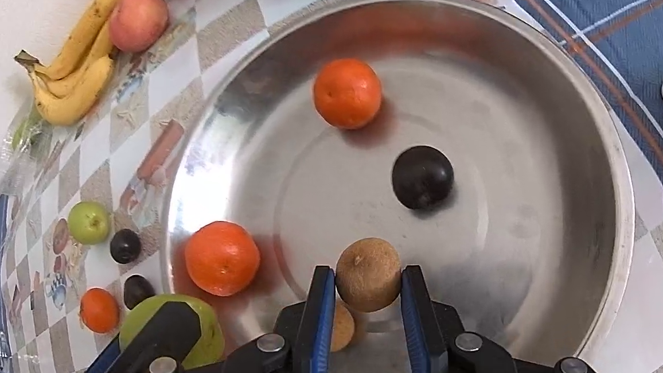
If the dark fruit @ x=423, y=173 were picked up and set down at the green fruit @ x=89, y=220, it would have traveled across the image to the left.
In this photo, the way the green fruit @ x=89, y=220 must go, left or right, to reach the brown fruit @ x=369, y=264 is right.
the depth move for the green fruit @ x=89, y=220 to reach the brown fruit @ x=369, y=264, relative to the camera, is closer
Vertical direction in the photo, the brown fruit @ x=369, y=264 to the dark fruit @ x=423, y=173: up.
